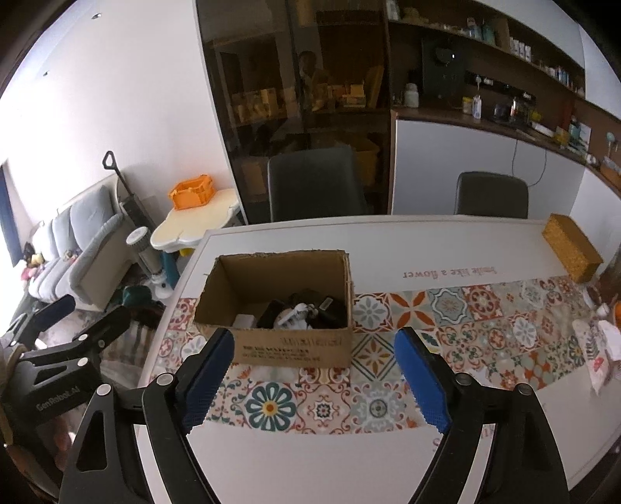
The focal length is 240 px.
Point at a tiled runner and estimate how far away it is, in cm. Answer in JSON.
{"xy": [509, 333], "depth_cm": 38.0}
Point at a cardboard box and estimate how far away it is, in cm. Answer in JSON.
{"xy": [242, 284], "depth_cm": 46.7}
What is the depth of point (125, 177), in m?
1.49
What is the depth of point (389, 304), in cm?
48.7
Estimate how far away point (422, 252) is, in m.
0.59
